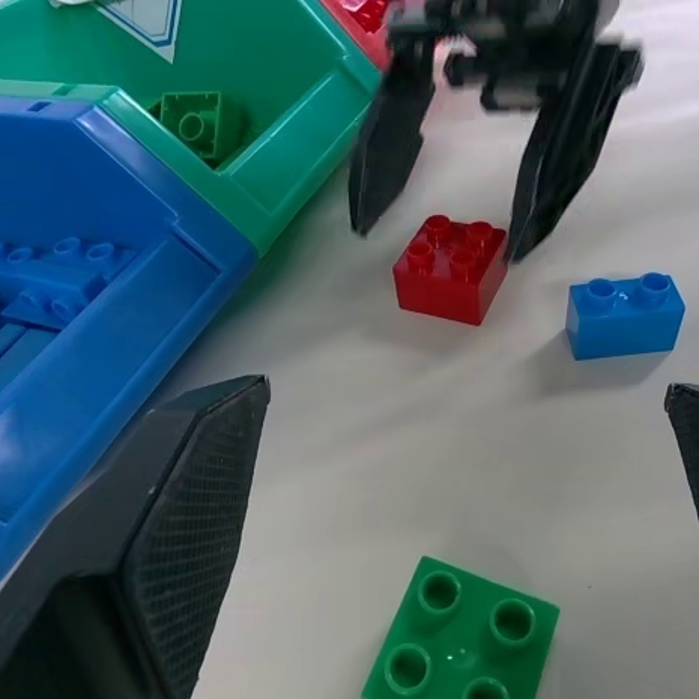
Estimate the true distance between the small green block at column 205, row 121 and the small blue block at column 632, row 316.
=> 21.6 cm
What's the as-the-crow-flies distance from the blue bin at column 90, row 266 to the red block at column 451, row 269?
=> 12.5 cm
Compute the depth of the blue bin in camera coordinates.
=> 20.4 cm
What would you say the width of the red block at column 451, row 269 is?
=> 3.8 cm
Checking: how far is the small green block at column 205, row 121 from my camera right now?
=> 27.6 cm
